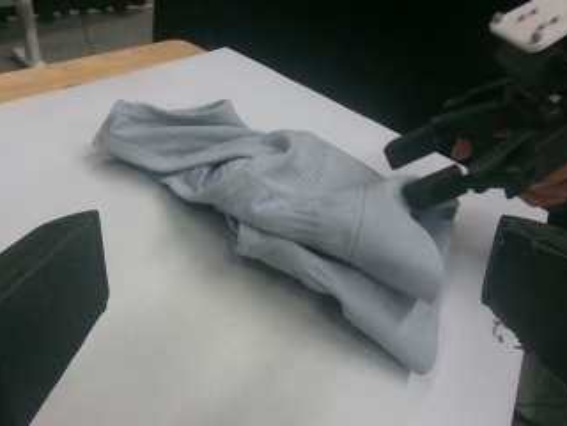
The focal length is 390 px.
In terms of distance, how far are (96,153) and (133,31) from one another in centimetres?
216.7

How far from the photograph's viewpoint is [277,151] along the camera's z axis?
0.308m

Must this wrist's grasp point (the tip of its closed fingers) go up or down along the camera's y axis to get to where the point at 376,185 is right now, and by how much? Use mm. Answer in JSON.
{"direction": "up", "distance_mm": 27}

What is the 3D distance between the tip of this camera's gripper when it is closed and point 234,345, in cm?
15.4

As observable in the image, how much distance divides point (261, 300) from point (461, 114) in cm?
21.3

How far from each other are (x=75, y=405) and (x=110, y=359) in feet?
0.094

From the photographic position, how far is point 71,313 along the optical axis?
0.071 m

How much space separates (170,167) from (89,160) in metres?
0.078

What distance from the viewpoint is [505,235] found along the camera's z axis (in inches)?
3.24

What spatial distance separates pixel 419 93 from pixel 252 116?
0.423m

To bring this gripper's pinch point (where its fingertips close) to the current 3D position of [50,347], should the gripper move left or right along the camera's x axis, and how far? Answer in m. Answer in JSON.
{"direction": "left", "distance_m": 0.043}

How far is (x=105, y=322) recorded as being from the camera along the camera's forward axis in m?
0.231

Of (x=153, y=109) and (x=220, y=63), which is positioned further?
(x=220, y=63)

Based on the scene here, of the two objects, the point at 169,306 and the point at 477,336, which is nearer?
the point at 169,306

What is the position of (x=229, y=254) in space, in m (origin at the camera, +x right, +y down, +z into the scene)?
(-0.042, 0.032, 0.297)

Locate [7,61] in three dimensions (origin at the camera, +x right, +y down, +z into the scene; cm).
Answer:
(-120.2, -66.2, 159.3)

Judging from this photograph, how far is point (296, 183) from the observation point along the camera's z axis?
287 mm

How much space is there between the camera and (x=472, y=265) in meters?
0.363

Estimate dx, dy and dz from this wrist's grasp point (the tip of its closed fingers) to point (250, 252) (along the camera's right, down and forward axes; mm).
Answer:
(-25, 20, 152)

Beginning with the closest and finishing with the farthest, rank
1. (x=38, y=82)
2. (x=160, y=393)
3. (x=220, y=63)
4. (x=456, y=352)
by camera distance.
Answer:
1. (x=160, y=393)
2. (x=456, y=352)
3. (x=38, y=82)
4. (x=220, y=63)

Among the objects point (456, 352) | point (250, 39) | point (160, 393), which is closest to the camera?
point (160, 393)

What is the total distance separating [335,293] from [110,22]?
244.9cm

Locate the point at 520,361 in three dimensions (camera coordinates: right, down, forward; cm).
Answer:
(17.5, 11.0, 29.6)

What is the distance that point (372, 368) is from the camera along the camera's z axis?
259 mm

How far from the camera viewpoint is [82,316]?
0.245ft

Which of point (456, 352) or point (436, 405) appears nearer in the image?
point (436, 405)

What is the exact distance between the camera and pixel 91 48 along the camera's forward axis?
1.857 m
